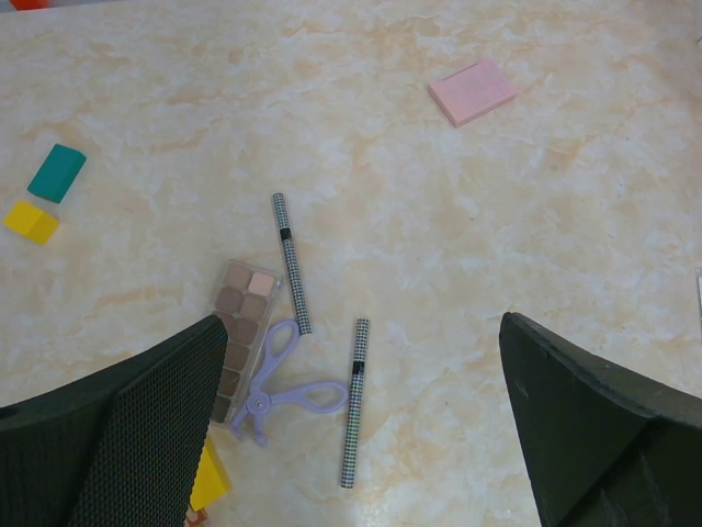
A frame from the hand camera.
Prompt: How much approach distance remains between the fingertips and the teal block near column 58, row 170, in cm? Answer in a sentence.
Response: The teal block near column 58, row 170 is 25.0 centimetres ahead.

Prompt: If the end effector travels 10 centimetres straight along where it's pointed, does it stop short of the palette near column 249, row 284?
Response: Yes.

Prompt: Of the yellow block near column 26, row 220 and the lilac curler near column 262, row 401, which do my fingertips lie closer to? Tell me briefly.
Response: closer: the lilac curler

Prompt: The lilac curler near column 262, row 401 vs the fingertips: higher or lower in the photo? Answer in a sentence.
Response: In the photo, the lilac curler near column 262, row 401 appears lower than the fingertips.

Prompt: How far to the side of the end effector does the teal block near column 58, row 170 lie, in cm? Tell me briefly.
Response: Close to 27.0 centimetres to the left.

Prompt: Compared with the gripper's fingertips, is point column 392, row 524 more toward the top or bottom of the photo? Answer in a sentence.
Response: Point column 392, row 524 is nearer the bottom of the photo than the gripper's fingertips.

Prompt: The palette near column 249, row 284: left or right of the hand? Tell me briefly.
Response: Should be left.

